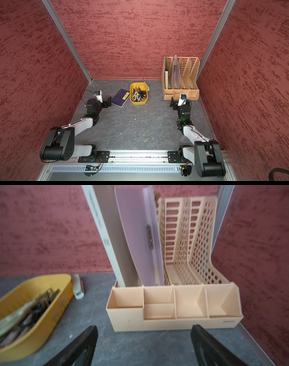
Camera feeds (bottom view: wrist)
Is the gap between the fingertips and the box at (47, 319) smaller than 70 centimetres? Yes.
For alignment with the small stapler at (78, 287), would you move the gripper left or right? Left, judging by the image.
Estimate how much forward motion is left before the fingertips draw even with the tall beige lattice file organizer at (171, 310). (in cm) Approx. 14.2 centimetres.
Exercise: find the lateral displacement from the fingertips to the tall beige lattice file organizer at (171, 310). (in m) From here, 0.077 metres to the right.
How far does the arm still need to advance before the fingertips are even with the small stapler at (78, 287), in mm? Roughly 249 millimetres.
